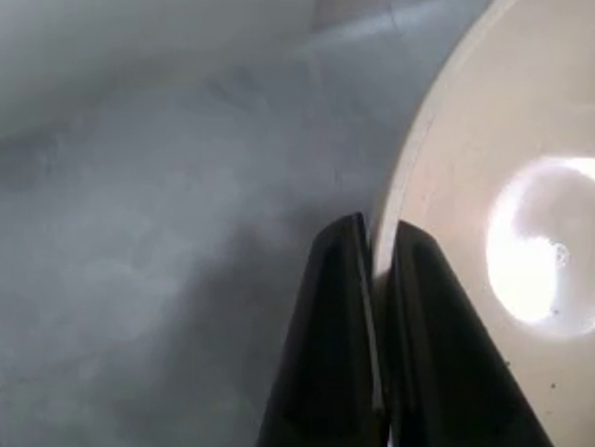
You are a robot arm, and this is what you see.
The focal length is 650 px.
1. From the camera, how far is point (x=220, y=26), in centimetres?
It's about 53.2 cm away.
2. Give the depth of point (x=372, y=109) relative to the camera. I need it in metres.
About 0.735 m.
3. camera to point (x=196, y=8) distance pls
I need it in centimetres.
48.7 cm from the camera.
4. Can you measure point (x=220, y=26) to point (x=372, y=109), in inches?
approx 9.9 in
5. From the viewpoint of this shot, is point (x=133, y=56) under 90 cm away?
Yes.
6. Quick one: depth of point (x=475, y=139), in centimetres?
Roughly 14.8 cm from the viewpoint.
